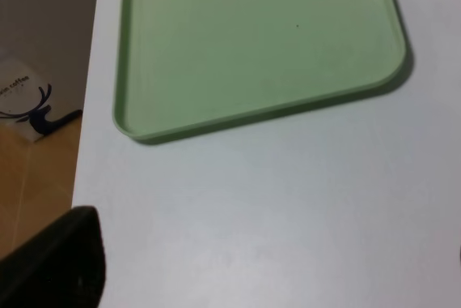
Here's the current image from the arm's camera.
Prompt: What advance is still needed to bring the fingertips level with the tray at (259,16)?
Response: 9.7 in

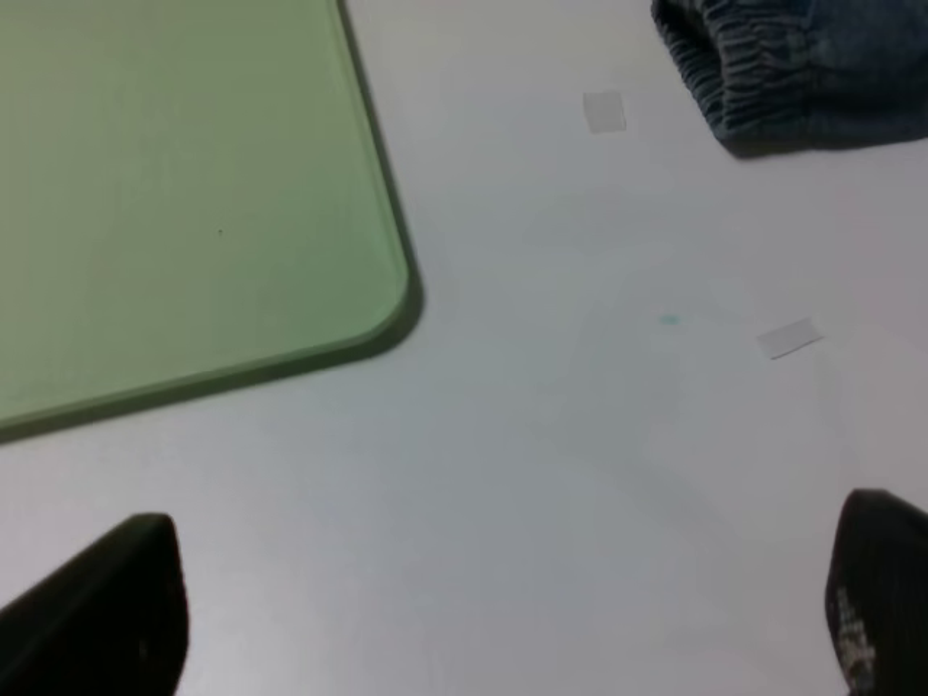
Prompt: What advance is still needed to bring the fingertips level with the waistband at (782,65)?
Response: 9.7 in

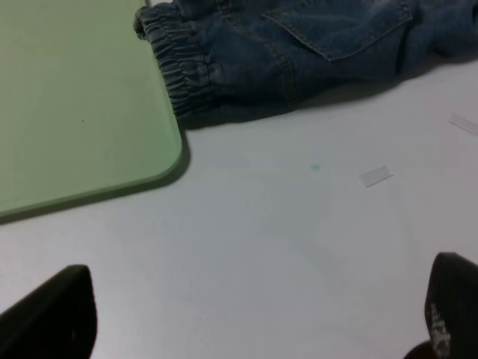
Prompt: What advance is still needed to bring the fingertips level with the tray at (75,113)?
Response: 10.1 in

